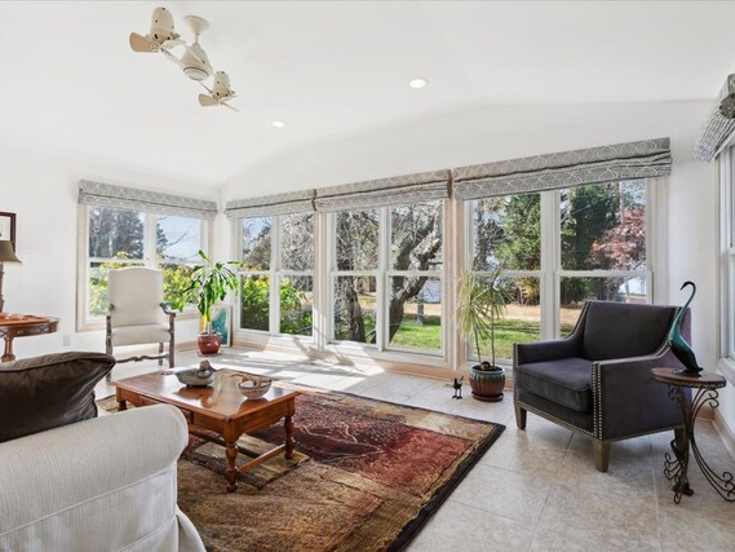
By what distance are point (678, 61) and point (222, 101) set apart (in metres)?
3.23

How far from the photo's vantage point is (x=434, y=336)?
175 inches

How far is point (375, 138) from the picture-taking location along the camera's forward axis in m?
4.69

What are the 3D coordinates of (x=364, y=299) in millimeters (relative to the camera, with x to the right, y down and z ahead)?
(-25, 283, 4964)

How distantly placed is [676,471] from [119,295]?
17.0 feet

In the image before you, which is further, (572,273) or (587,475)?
(572,273)

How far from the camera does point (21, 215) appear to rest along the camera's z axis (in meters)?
4.35

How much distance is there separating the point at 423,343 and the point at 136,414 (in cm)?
354

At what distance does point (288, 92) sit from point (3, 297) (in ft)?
11.4

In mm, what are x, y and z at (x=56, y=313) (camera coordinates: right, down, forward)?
(-3437, 414, 4603)

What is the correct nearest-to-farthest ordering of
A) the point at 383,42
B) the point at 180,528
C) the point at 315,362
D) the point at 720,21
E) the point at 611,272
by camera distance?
1. the point at 180,528
2. the point at 720,21
3. the point at 383,42
4. the point at 611,272
5. the point at 315,362

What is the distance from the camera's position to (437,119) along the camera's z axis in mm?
4277

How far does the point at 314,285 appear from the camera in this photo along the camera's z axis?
5244mm

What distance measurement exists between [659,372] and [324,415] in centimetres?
224

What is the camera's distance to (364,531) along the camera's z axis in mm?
1785

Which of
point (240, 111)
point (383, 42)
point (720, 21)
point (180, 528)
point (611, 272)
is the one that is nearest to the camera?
point (180, 528)

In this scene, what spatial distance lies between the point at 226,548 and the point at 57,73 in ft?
12.1

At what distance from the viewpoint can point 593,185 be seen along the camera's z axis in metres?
3.56

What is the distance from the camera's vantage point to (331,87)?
3.60m

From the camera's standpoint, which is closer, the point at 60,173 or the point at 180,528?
the point at 180,528

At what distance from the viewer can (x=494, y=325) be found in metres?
3.82

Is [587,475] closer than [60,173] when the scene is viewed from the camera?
Yes

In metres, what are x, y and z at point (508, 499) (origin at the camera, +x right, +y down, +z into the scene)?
(0.71, 1.12, 2.03)
